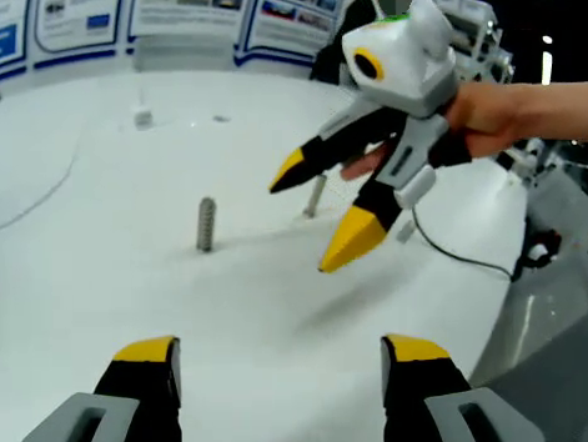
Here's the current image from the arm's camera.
(1) I'd like the distance from the camera to the surface at (x=371, y=167).
Solution: 23.0 cm
(2) Of the surface at (x=126, y=200) and the surface at (x=294, y=367), which is a longer way from the camera?
Solution: The surface at (x=126, y=200)
(3) what is distance of the surface at (x=185, y=307) to the camera
Solution: 19.3 cm
(4) Judge whether the surface at (x=221, y=329) lies more than 40 cm away from the camera. (Y/N)
Solution: N
(5) Work out how far the surface at (x=221, y=329) is from the surface at (x=185, y=307).
Solution: 3.4 cm
(6) I want to know how far the surface at (x=271, y=271) is from the camera.
Solution: 24.8 cm
(7) How far back from the lens is the surface at (x=343, y=398)?
Solution: 16.7 cm
